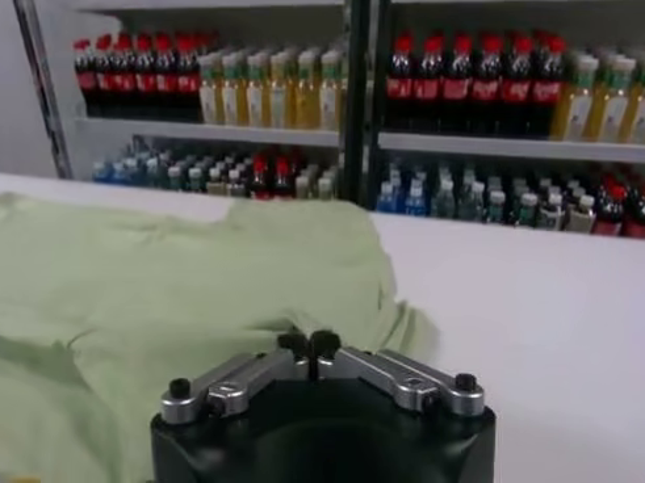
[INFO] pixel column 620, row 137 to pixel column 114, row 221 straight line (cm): 117
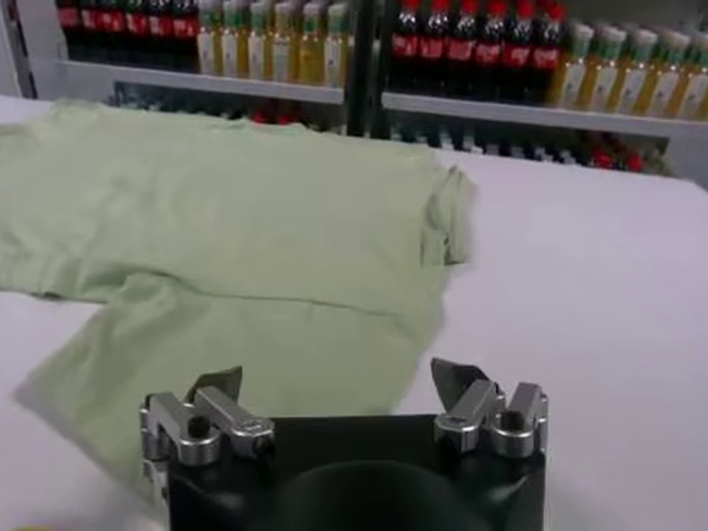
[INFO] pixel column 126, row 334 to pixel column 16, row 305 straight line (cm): 9
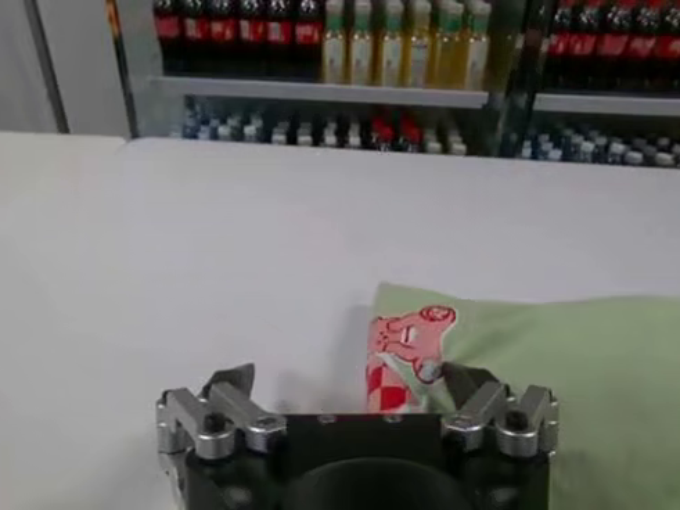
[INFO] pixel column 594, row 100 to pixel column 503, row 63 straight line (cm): 27
